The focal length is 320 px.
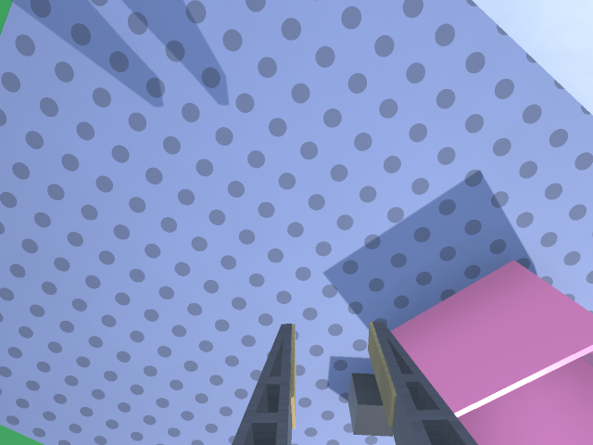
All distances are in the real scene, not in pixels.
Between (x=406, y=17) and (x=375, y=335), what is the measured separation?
0.537 feet

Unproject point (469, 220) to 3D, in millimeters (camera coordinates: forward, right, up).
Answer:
(206, 112, 2)

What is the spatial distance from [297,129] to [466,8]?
4.26 inches

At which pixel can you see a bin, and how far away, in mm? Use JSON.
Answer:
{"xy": [506, 354], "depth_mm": 167}

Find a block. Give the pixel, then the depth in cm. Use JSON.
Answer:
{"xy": [367, 407], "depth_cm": 22.1}

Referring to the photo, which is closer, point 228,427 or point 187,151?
point 187,151

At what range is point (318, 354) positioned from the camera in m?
0.242

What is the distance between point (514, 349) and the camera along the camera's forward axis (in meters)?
0.167

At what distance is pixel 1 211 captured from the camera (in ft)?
0.685

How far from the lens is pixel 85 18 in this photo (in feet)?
0.567

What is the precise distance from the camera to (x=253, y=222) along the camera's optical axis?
0.209m

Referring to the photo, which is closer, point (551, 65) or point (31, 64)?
point (31, 64)

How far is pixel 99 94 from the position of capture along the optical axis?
7.28 inches

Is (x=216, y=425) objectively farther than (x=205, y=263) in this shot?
Yes

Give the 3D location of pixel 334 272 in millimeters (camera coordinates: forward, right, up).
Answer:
(220, 26, -34)

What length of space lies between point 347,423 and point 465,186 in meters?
0.208

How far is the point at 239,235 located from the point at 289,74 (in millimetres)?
103

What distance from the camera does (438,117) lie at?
0.187 m

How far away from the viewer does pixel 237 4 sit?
0.170 m
